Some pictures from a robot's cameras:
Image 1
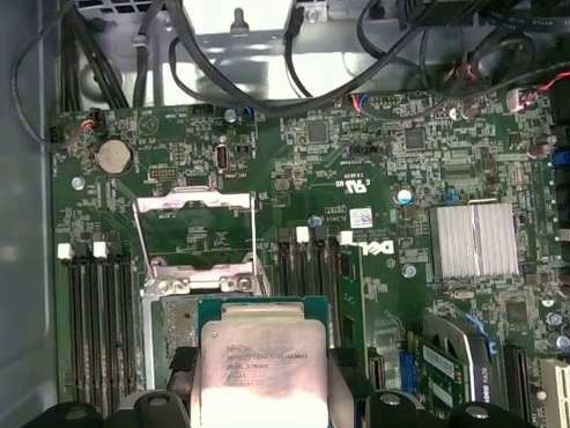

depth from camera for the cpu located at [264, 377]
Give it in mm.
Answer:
153
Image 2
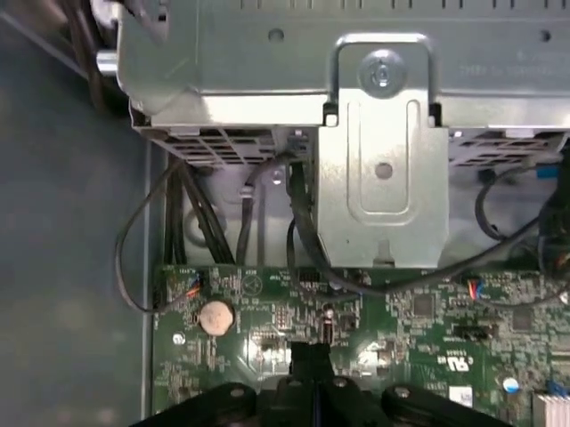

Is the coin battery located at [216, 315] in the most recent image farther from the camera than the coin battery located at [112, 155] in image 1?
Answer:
no
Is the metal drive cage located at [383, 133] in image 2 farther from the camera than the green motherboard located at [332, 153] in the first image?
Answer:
no
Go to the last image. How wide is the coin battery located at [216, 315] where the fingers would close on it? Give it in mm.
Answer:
20
